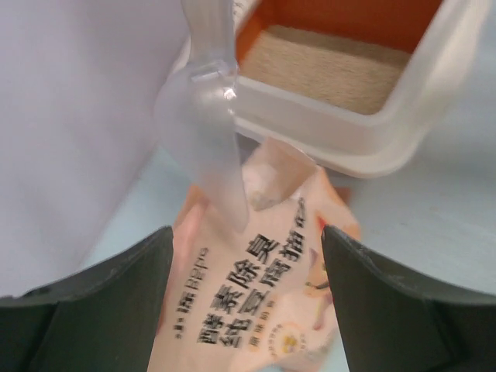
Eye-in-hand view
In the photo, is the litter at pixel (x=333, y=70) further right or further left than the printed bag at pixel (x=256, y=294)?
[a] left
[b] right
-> b
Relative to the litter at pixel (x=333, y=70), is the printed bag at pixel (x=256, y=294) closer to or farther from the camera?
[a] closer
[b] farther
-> a
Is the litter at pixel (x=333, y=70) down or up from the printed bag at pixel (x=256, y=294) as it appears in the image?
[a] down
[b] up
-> b
